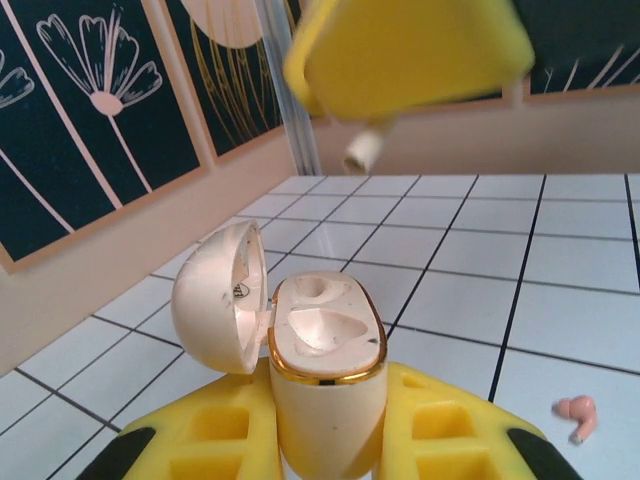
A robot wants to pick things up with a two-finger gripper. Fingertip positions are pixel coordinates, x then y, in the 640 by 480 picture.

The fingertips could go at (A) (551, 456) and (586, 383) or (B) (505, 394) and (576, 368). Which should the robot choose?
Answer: A

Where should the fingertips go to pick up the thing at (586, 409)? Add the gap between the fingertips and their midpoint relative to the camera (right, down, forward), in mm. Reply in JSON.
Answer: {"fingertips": [[541, 422], [618, 404]], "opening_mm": 54, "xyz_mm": [179, 117, 268]}

